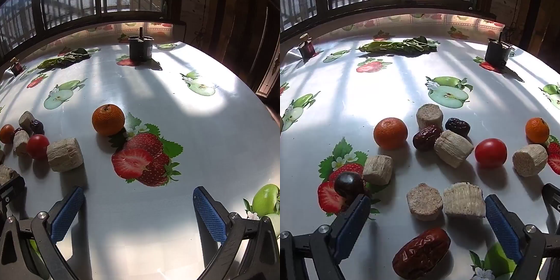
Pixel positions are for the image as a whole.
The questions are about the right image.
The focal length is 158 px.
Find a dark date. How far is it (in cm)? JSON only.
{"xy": [457, 127], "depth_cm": 15.6}
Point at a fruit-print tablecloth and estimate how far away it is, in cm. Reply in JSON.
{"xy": [387, 86], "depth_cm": 21.8}
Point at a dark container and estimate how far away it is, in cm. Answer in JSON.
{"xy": [497, 53], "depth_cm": 27.8}
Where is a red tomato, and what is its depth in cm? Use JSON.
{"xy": [490, 152], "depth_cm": 13.1}
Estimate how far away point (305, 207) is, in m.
0.110
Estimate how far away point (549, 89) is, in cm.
26.1
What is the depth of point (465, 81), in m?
0.240
